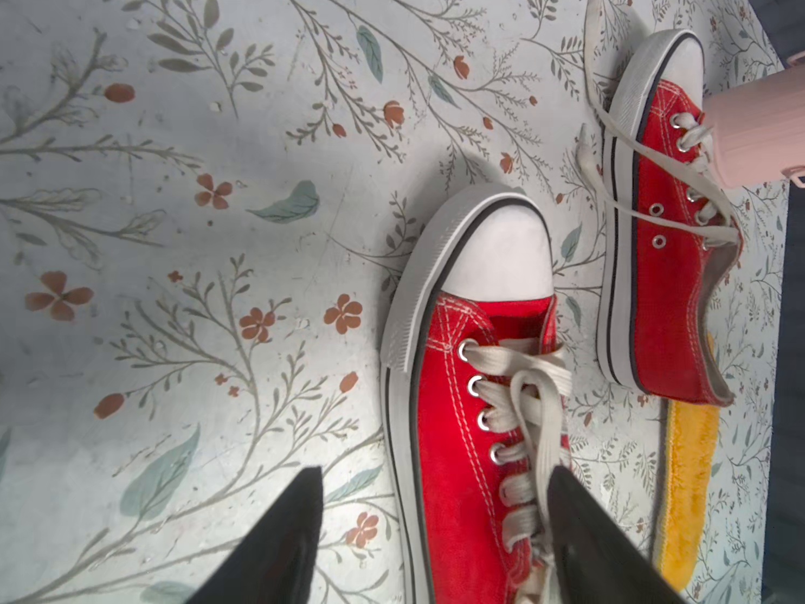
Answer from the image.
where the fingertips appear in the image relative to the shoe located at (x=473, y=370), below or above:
below
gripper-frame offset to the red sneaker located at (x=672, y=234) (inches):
right: 6.2 / up: 0.2 / forward: 6.4
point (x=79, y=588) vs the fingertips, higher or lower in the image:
lower
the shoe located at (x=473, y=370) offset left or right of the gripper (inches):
right: 0.7
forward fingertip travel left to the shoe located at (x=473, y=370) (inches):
2.4
